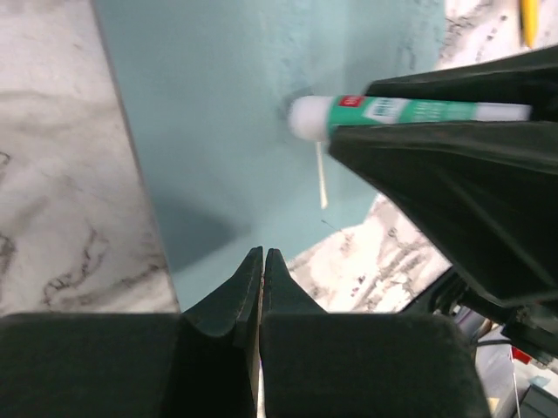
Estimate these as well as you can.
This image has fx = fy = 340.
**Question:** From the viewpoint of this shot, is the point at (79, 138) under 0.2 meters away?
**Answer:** yes

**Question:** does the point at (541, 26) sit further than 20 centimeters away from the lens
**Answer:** yes

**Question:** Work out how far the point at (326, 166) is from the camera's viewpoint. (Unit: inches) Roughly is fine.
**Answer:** 8 inches

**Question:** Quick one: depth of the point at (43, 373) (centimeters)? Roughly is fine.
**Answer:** 3 centimeters

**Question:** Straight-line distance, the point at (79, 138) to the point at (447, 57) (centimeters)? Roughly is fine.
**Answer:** 23 centimeters

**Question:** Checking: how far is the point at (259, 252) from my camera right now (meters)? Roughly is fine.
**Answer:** 0.14 meters

